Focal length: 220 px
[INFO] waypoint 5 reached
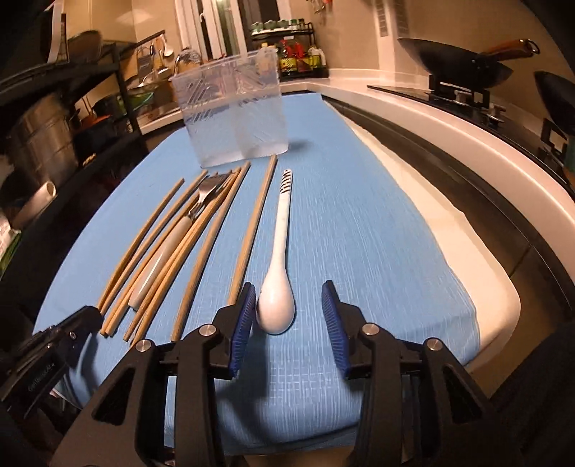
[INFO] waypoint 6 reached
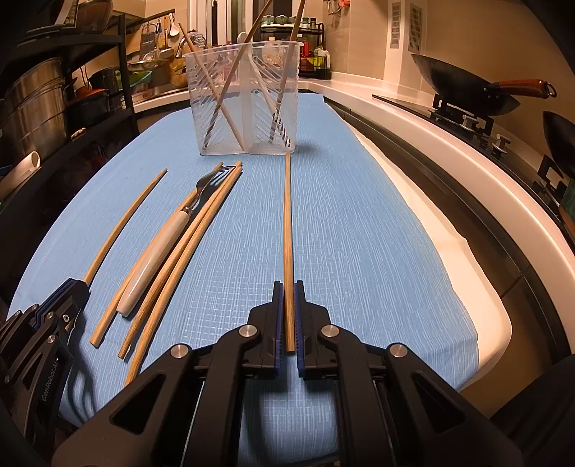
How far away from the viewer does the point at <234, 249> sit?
0.158 m

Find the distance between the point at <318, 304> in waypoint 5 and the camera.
0.126 m

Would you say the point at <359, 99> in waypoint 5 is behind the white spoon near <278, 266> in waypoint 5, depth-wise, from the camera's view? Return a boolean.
true

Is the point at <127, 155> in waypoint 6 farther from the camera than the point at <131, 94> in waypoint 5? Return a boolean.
false

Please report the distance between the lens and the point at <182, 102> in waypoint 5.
0.249 m

